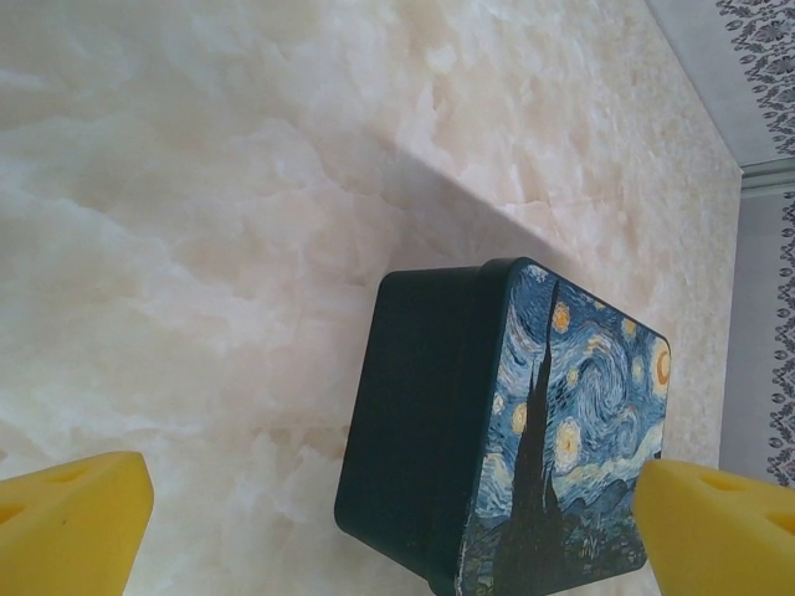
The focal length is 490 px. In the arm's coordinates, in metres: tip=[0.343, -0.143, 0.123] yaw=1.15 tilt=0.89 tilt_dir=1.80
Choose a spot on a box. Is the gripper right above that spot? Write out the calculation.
Box: at (565, 411)
Where the gripper would land: (177, 405)
Gap right in the image ≈ 0.132 m
Gap up in the image ≈ -0.008 m
Image right, in the arm's axes = (cos(yaw), sin(yaw)) = (cos(1.15), sin(1.15)) = (0.408, 0.913)
Image up, in the arm's axes = (-sin(yaw), cos(yaw)) = (-0.913, 0.408)
Move = gap right * image right + gap up * image up = 0.132 * (0.408, 0.913) + (-0.008) * (-0.913, 0.408) = (0.061, 0.117) m
Target = tip + move = (0.343, -0.143) + (0.061, 0.117) = (0.404, -0.026) m
Length of the move = sqrt(0.061^2 + 0.117^2) = 0.132 m
Lined up (within 0.02 m)? 0.132 >= 0.02, so no
